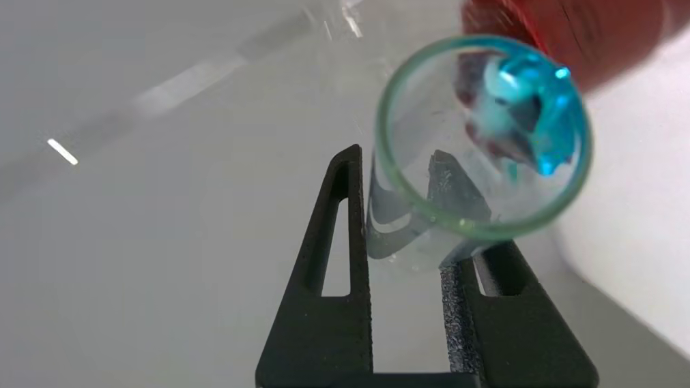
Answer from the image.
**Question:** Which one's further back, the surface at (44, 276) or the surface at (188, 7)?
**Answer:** surface at (44, 276)

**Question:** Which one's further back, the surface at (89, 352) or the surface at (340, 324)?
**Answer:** surface at (89, 352)

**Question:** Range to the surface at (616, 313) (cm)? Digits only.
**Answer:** 51.2

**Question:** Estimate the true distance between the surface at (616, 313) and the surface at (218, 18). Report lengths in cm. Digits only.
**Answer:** 53.6

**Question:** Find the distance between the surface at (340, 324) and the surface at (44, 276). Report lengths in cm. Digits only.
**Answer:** 44.0

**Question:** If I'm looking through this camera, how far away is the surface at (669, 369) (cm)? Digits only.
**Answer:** 44.2

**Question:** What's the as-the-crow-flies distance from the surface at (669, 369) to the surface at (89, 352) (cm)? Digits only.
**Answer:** 58.9

